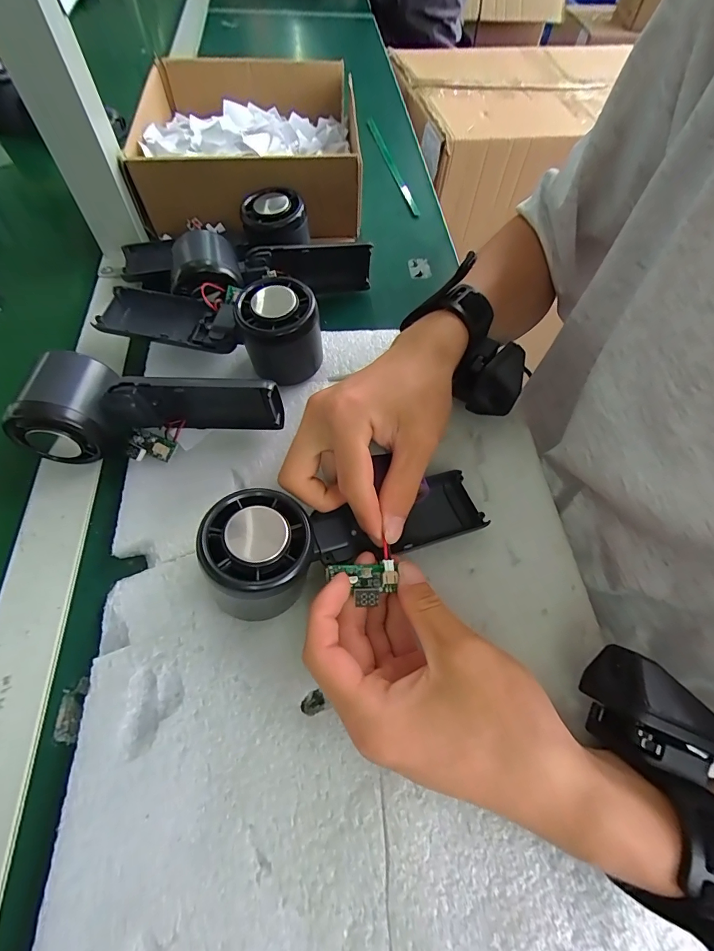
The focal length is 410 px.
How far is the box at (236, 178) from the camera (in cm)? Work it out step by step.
Edge pixels: (123, 150), (361, 150)
Actual size ≈ 24.1 cm
Size in pixels = 361 − 123 = 238 px
Depth = focal length × actual size ÷ size in pixels = 410 × 24.1 ÷ 238 = 41.5 cm
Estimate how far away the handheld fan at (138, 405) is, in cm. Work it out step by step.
Edge pixels: (21, 390), (279, 430)
Actual size ≈ 17.0 cm
Size in pixels = √((279 − 21)² + (430 − 390)²) = 261 px
Depth = focal length × actual size ÷ size in pixels = 410 × 17.0 ÷ 261 = 26.7 cm
